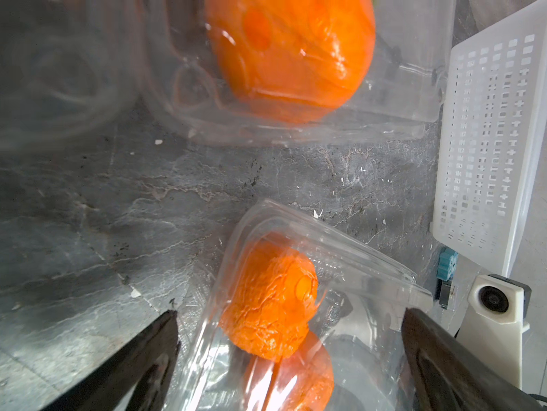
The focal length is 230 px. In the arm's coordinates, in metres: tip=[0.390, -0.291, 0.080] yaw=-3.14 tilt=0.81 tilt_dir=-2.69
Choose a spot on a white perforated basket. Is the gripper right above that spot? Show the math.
White perforated basket: pixel (502, 69)
Going straight down, the gripper lands at: (222, 274)
Gap right in the image ≈ 0.318 m
Gap up in the image ≈ 0.163 m
Image right, in the arm's axes = (cos(yaw), sin(yaw)) = (cos(-3.14), sin(-3.14)) = (-1.000, -0.002)
Image up, in the arm's axes = (-sin(yaw), cos(yaw)) = (0.002, -1.000)
Move = gap right · image right + gap up · image up = 0.318 · (-1.000, -0.002) + 0.163 · (0.002, -1.000) = (-0.318, -0.164) m
Target = tip + move = (0.390, -0.291) + (-0.318, -0.164) = (0.072, -0.455) m
Distance to move = √((-0.318)² + (-0.164)²) = 0.358 m
Lined up (within 0.02 m)? 0.358 ≥ 0.02, so no
